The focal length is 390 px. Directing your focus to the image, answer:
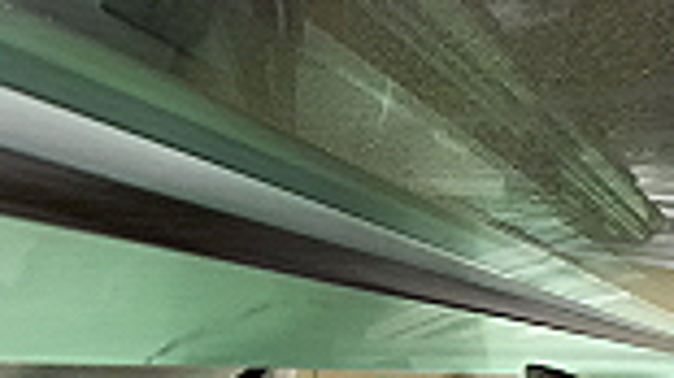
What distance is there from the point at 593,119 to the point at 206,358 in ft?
0.470

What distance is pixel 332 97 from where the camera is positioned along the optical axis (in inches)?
4.66

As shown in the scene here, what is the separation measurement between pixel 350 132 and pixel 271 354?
68mm

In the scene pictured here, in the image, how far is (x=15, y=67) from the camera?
0.239ft

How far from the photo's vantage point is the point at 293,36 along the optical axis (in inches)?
4.22

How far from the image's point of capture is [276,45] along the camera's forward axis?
0.106m

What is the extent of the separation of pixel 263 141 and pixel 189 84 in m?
0.023

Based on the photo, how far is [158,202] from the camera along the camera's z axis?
0.088 metres

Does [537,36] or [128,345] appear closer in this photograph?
[128,345]

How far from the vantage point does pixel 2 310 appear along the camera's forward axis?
6.7 cm

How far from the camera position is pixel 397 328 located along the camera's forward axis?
127mm

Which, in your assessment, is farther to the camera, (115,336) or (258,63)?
(258,63)

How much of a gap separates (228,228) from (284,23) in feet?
0.184

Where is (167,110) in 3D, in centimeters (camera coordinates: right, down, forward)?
(-3.8, -1.8, 9.0)

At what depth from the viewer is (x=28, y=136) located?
0.076 metres

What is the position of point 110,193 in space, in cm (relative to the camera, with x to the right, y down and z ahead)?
(-4.7, 0.1, 8.3)
